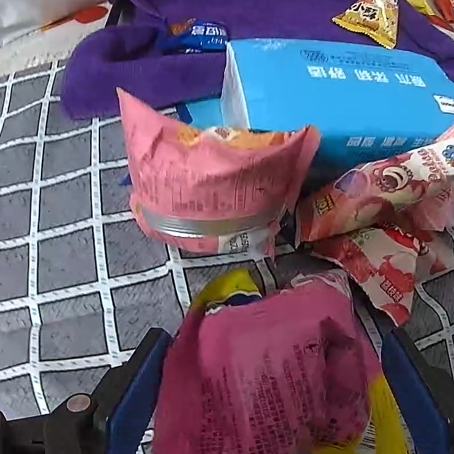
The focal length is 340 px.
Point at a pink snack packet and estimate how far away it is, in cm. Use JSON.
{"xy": [216, 190], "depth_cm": 13.0}
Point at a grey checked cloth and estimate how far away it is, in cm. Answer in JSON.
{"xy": [3, 275], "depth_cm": 14.7}
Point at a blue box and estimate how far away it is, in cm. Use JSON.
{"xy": [374, 102], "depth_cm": 16.7}
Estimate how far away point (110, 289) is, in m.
0.157
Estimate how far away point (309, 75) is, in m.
0.166
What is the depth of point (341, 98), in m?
0.163
